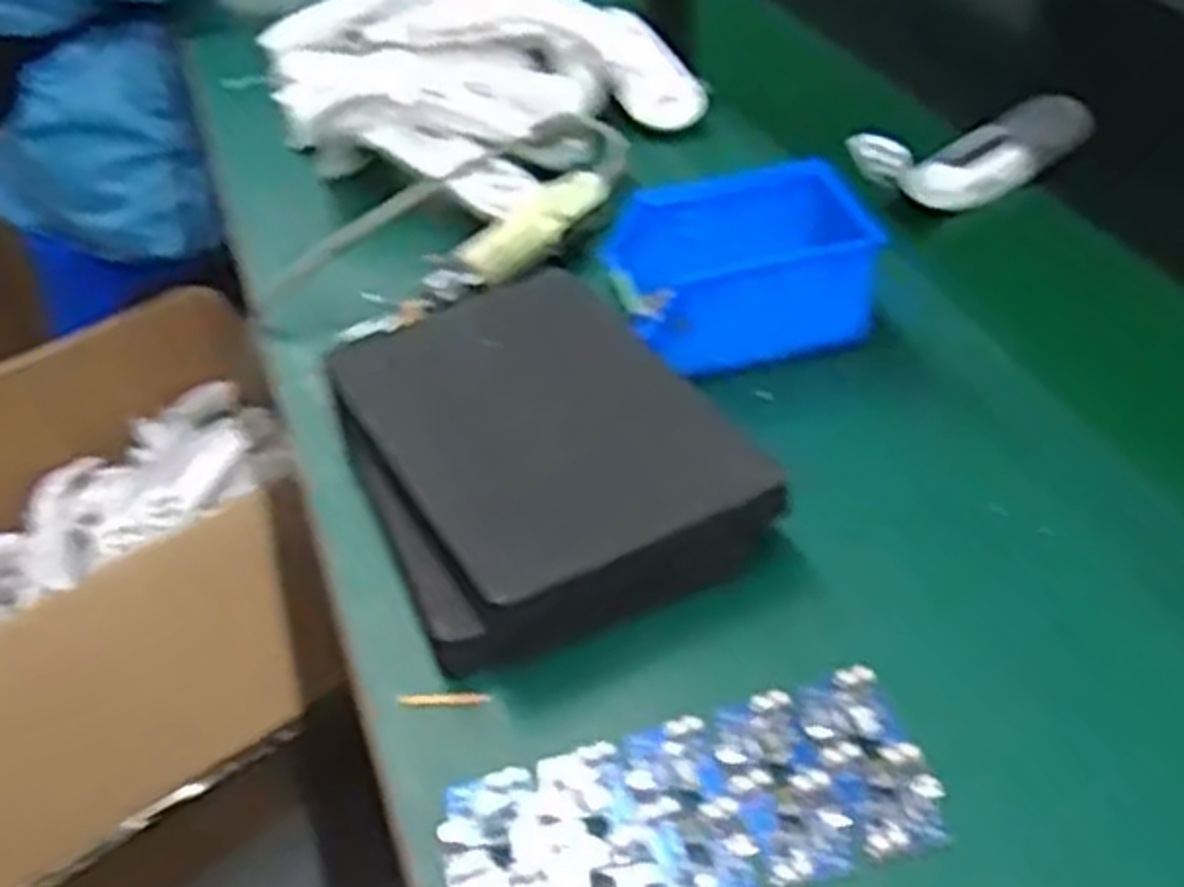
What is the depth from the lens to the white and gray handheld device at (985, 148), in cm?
90.9
